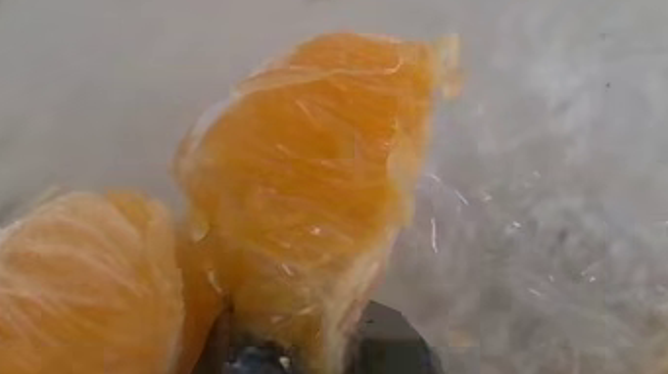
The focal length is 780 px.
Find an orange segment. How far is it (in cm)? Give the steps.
Location: (314, 185)
Edge pixels: (239, 323), (357, 33)
Span in pixels = √((357 - 239)² + (323 - 33)²) = 313 px
Actual span ≈ 3.5 cm
Depth = focal length · actual span / span in pixels = 780 · 3.5 / 313 = 8.7 cm
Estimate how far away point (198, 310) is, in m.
0.085
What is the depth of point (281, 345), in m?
0.077
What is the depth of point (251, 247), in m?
0.081
